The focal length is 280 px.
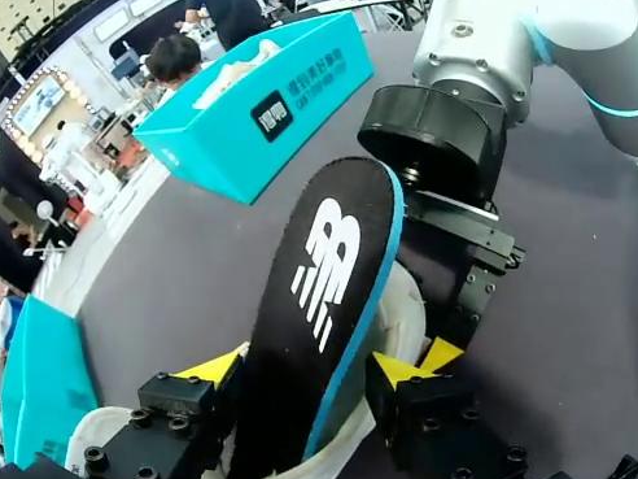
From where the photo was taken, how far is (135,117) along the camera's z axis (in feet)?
12.370

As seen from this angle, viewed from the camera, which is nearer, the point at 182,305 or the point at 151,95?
the point at 182,305

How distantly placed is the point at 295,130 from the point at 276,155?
0.047m

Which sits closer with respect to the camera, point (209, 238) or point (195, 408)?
point (195, 408)

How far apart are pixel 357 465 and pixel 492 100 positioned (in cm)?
27.2

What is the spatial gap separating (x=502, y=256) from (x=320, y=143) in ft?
1.009

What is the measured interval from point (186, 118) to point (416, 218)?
0.537m

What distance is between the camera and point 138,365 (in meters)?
0.285

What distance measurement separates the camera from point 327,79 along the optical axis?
1.234 feet

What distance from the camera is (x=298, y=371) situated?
0.093 meters

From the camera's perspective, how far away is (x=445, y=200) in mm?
152

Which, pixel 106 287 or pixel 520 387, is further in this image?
pixel 106 287

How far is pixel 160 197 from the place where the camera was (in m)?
0.505

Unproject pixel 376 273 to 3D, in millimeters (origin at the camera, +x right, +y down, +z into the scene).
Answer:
(18, 10, 85)

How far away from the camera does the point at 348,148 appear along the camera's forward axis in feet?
1.151

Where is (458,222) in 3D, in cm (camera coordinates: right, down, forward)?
(8.1, -1.0, 14.5)

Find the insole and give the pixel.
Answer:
(323,310)

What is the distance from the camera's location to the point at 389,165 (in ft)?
0.462
